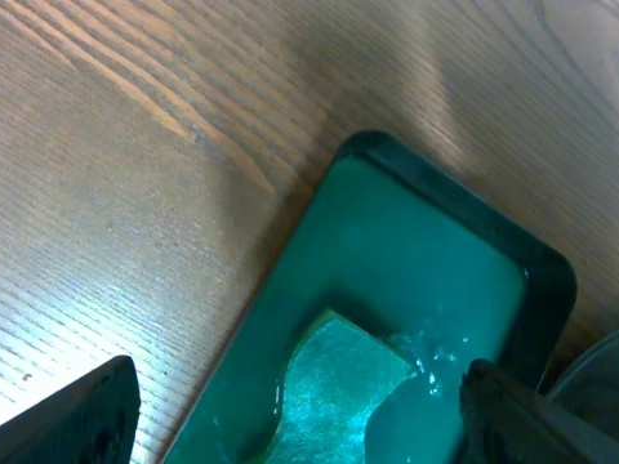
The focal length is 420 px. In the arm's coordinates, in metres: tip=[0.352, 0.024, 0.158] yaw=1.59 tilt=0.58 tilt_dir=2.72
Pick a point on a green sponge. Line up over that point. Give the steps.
Green sponge: pixel (332, 386)
Where the gripper would land: (226, 303)
Error right in the image ≈ 0.059 m
Error up in the image ≈ -0.045 m
Image right, in the arm's axes = (cos(yaw), sin(yaw)) = (cos(1.59), sin(1.59)) = (-0.019, 1.000)
Image up, in the arm's axes = (-sin(yaw), cos(yaw)) = (-1.000, -0.019)
Move = error right × image right + error up × image up = 0.059 × (-0.019, 1.000) + (-0.045) × (-1.000, -0.019) = (0.044, 0.060) m
Goal = tip + move = (0.352, 0.024) + (0.044, 0.060) = (0.396, 0.084) m
Length of the move = √(0.044² + 0.060²) = 0.074 m
Lined up before the move (within 0.02 m)? 0.074 ≥ 0.02, so no
